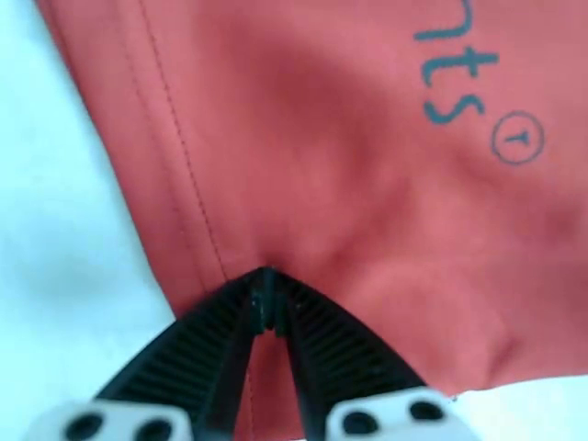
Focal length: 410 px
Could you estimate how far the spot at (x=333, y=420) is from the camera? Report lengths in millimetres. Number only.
73
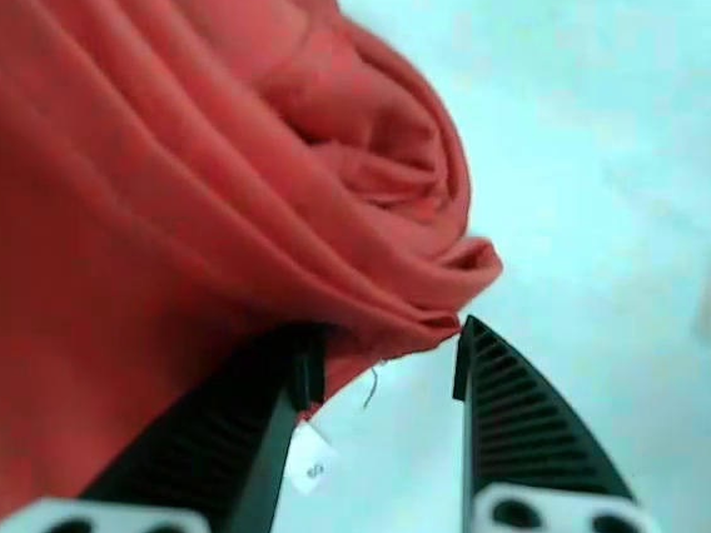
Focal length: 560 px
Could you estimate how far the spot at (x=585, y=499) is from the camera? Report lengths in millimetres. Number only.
77
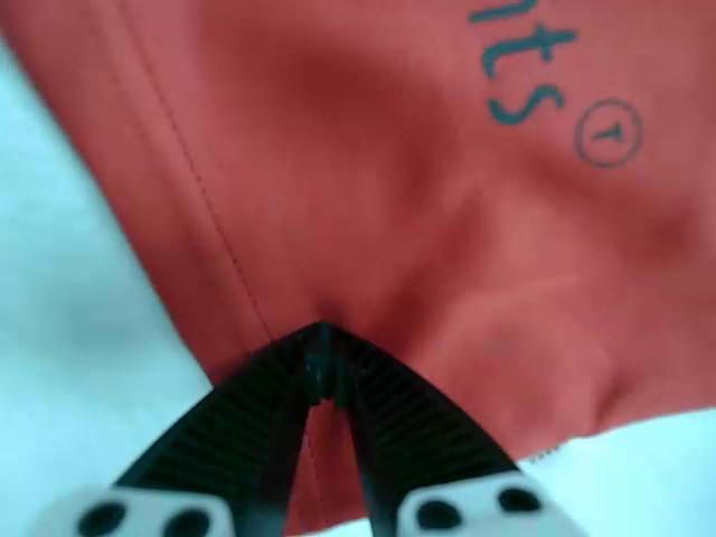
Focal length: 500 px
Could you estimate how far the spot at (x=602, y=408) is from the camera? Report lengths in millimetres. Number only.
141
